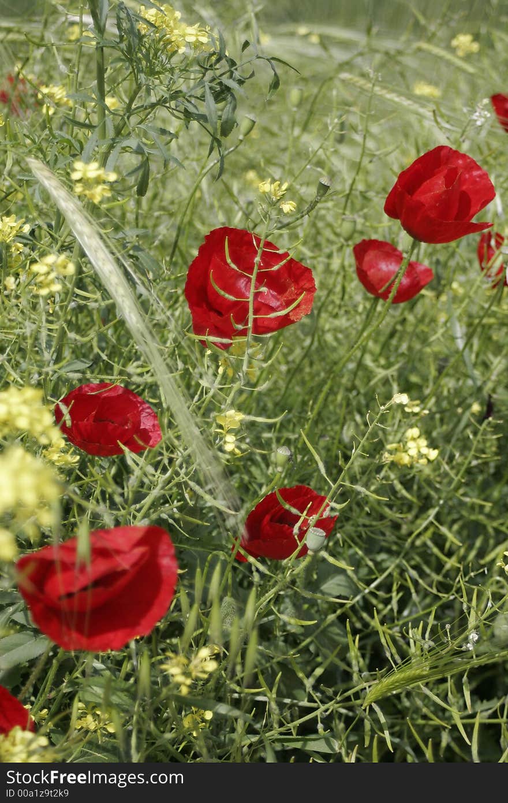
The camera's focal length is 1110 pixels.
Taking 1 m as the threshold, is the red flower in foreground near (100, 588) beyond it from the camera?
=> No
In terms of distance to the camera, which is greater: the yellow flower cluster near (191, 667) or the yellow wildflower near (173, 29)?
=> The yellow wildflower
